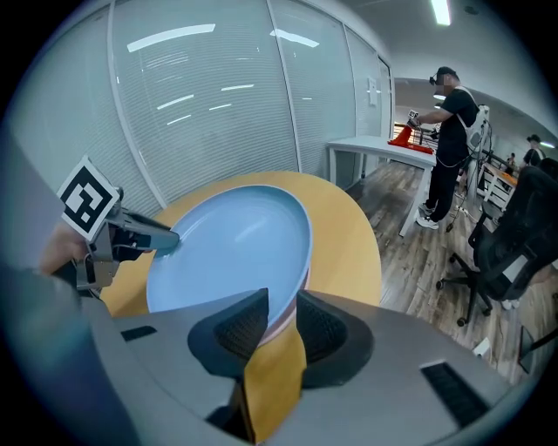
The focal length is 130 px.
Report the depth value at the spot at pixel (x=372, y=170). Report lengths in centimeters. It's about 226.6 centimeters away.
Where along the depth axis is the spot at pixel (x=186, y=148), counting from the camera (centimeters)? About 64.0 centimeters.
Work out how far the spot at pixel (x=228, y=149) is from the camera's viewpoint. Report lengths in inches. The depth is 31.4 inches.
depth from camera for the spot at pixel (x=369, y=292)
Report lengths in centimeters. Its depth is about 17.1 centimeters.
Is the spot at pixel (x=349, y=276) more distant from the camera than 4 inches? yes
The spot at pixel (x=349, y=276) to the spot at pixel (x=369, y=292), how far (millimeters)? ~41 millimeters
